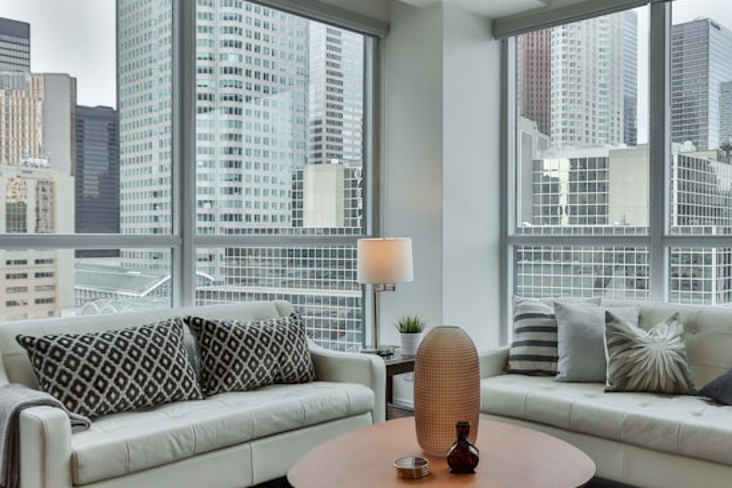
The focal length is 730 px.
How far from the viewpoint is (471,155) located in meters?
4.64

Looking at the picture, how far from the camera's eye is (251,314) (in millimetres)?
3927

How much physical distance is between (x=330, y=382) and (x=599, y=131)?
222 cm

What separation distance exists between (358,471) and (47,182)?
6.92ft

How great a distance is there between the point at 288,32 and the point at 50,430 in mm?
2713

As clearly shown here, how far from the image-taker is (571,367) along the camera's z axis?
350cm

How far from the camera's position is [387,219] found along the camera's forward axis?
4.82 metres

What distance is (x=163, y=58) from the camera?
3.97 metres

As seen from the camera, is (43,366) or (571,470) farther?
(43,366)

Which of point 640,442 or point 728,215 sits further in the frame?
point 728,215

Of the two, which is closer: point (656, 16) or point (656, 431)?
point (656, 431)

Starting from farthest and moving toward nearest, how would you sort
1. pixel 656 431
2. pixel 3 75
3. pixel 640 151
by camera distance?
pixel 640 151 > pixel 3 75 > pixel 656 431

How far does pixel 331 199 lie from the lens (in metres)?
4.68

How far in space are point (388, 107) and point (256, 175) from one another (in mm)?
1046

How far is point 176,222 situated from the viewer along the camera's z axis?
400 centimetres

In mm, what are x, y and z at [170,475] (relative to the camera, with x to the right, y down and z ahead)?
(-711, 860, 2868)

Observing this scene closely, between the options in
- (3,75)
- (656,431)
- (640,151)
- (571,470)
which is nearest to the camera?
(571,470)

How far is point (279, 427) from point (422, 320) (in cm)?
155

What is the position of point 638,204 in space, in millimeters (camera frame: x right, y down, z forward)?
(1607, -233, 4112)

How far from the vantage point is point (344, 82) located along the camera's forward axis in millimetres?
4748

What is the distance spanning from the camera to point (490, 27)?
478cm

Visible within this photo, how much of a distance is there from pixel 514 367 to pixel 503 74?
6.92ft

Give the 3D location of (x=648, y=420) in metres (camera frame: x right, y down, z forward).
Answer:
(1.13, 0.71, 2.78)
